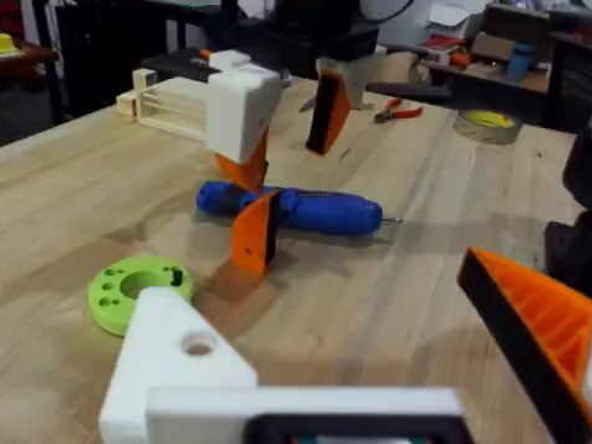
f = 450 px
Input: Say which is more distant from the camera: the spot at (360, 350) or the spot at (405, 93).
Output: the spot at (405, 93)
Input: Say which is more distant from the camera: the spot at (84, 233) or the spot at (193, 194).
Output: the spot at (193, 194)
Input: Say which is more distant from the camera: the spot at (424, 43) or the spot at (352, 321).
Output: the spot at (424, 43)
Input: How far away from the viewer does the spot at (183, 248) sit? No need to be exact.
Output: 46 centimetres
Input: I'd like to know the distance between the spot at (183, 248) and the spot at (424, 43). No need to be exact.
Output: 196 centimetres
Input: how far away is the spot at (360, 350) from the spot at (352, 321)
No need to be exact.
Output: 3 centimetres
